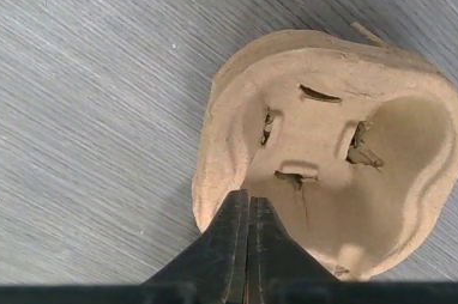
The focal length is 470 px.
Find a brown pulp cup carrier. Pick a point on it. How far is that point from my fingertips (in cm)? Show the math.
Where the fingertips would meet: pixel (247, 205), depth ≈ 14.9 cm
Brown pulp cup carrier: pixel (348, 132), depth ≈ 21.2 cm
Forward = object depth - fingertip depth = 21.2 - 14.9 = 6.3 cm
Right of the fingertips ≈ 4.4 cm
Down from the fingertips ≈ -2.6 cm
Total distance = √(forward² + right² + down²) = √(6.3² + 4.4² + (-2.6)²) = 8.1 cm
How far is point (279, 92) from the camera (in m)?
0.20
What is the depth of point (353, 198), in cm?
21.5
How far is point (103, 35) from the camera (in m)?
0.21
